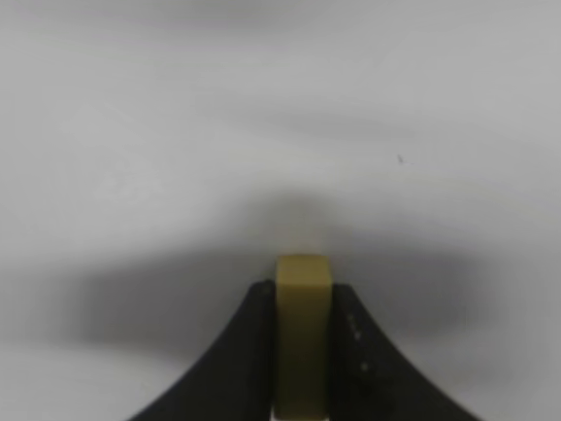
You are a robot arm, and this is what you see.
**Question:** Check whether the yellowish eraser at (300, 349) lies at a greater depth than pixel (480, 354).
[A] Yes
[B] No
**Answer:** B

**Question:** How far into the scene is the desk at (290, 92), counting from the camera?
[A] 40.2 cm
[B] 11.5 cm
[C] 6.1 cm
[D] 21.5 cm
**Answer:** B

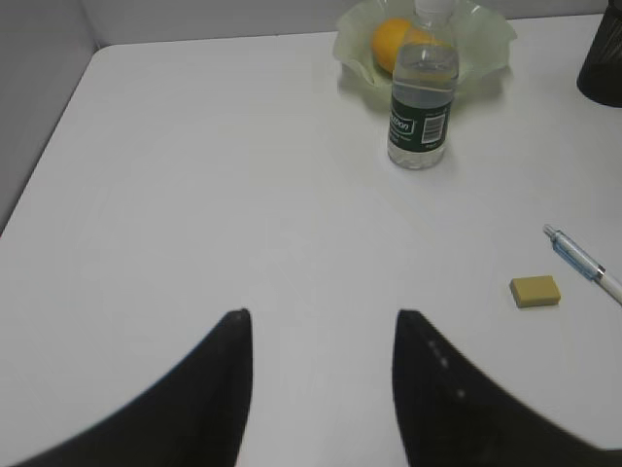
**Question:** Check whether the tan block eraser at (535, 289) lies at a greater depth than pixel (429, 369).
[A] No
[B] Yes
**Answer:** B

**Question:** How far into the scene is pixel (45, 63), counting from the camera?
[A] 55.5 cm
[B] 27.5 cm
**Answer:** A

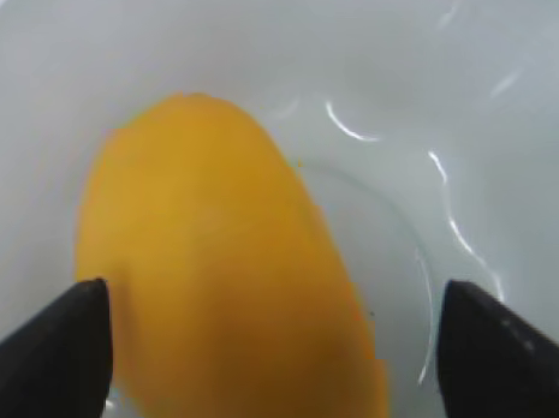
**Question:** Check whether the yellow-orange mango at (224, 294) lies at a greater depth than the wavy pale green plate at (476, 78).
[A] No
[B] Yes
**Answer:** A

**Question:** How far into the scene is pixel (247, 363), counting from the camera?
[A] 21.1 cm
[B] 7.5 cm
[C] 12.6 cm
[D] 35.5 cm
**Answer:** C

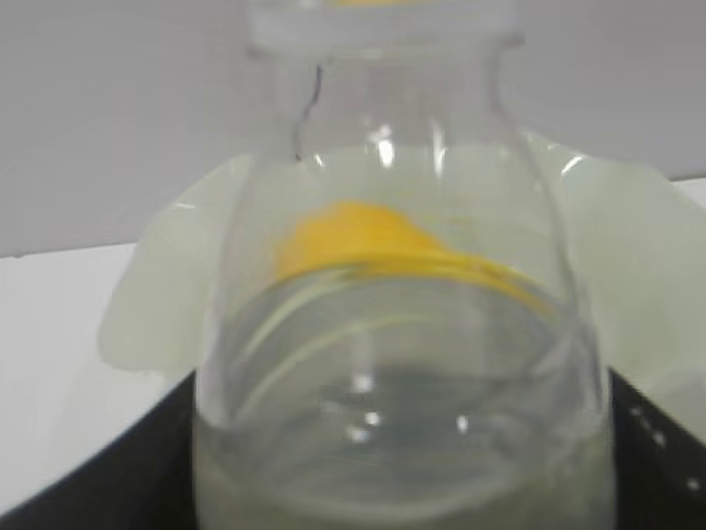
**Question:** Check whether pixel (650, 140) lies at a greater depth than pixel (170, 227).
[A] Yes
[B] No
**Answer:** A

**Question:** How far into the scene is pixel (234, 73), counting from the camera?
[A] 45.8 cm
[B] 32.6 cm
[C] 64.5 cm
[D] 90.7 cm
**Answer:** B

